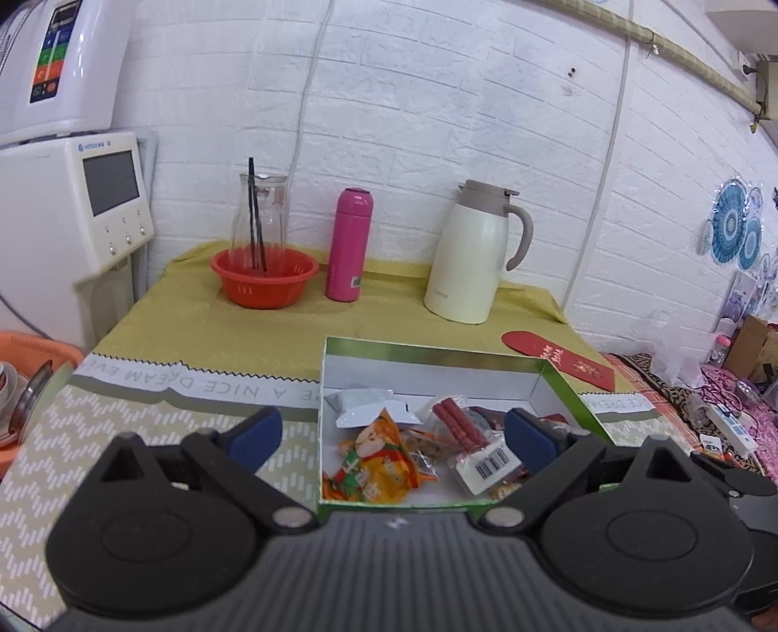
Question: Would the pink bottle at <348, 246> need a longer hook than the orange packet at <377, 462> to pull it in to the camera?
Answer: yes

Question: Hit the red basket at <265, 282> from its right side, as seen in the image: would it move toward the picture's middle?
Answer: no

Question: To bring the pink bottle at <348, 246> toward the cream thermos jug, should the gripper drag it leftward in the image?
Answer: no

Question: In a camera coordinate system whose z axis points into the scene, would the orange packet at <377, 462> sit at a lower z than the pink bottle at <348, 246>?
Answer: yes

